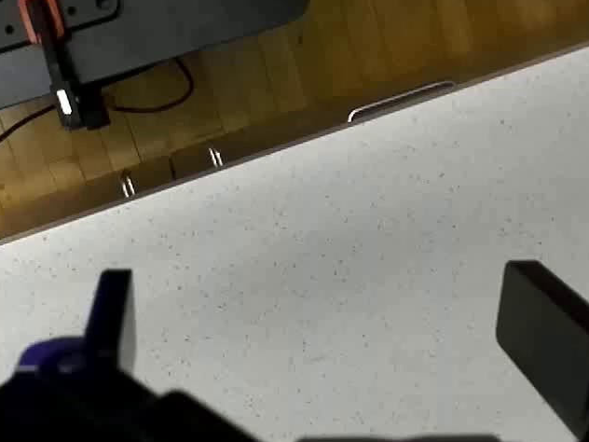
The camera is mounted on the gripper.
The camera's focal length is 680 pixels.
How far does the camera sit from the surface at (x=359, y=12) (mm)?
1398
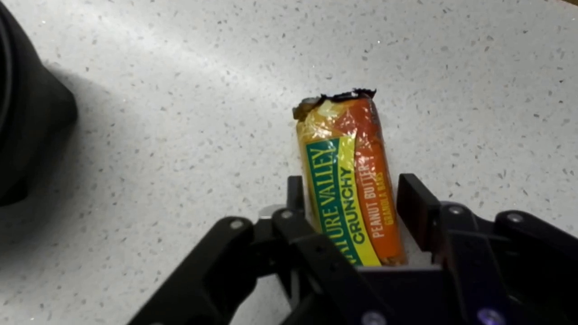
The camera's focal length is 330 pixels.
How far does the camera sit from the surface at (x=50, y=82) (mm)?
165
